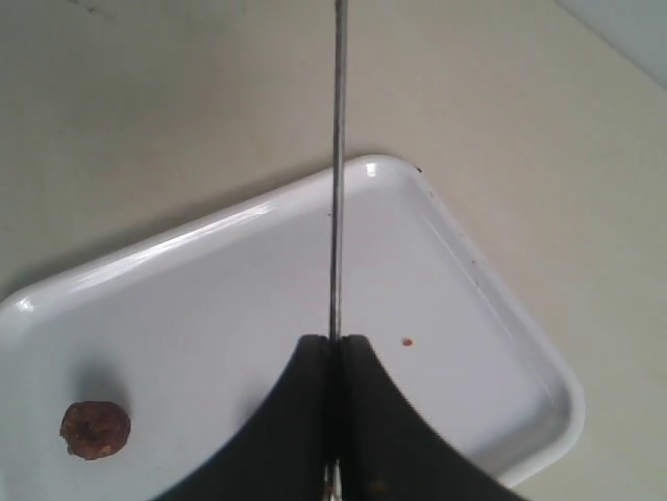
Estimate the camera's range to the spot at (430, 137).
Roughly 34.8 cm
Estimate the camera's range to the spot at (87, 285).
Roughly 28.4 cm
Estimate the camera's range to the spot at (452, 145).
Roughly 34.4 cm
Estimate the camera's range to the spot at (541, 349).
Roughly 25.4 cm
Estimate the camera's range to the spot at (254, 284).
Roughly 28.4 cm
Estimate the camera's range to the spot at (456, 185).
Roughly 32.4 cm
